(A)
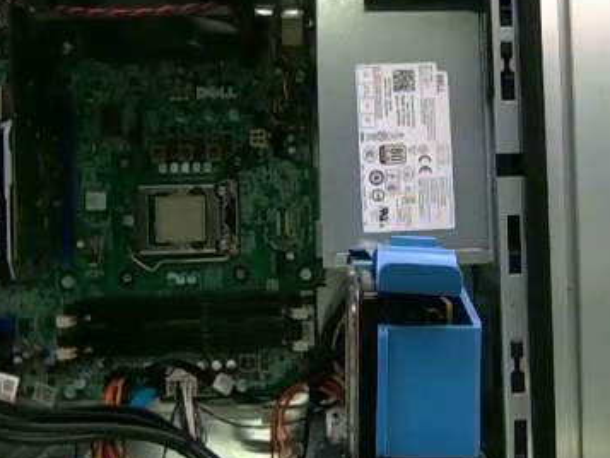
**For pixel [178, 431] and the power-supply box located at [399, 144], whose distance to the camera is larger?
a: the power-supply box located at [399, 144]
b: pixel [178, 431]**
b

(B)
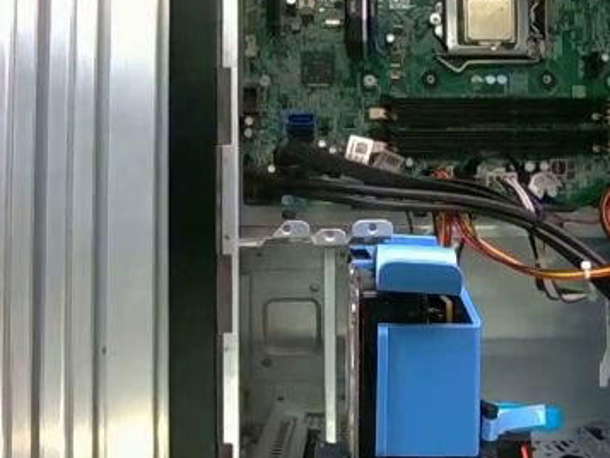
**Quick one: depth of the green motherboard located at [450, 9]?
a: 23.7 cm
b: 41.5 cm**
b

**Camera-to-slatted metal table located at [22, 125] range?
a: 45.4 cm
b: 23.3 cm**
a

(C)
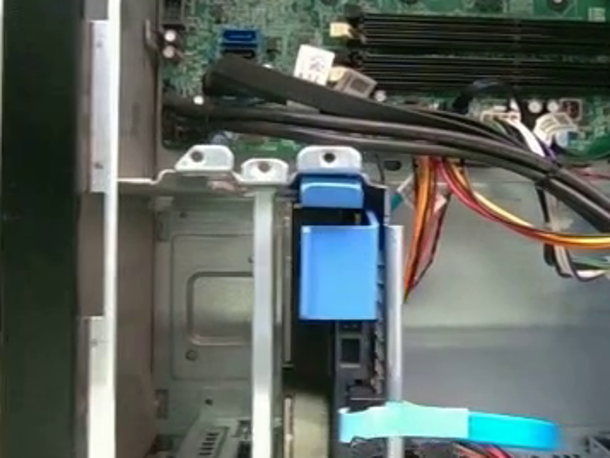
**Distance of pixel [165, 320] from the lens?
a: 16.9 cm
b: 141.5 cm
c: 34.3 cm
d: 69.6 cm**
c

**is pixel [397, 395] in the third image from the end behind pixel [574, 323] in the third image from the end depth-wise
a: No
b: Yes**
a

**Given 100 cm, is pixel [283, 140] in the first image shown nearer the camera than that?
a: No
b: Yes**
b

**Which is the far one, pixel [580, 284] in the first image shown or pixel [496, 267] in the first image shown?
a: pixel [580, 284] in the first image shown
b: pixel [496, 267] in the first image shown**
a

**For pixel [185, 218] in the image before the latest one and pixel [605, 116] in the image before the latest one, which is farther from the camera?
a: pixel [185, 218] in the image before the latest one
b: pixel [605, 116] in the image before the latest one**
b

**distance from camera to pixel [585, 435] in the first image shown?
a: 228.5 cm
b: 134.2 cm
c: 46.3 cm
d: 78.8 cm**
c

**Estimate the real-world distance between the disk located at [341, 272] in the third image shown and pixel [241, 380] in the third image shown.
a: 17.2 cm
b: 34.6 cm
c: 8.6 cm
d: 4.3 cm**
a

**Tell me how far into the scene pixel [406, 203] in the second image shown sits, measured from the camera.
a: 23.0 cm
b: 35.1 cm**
b

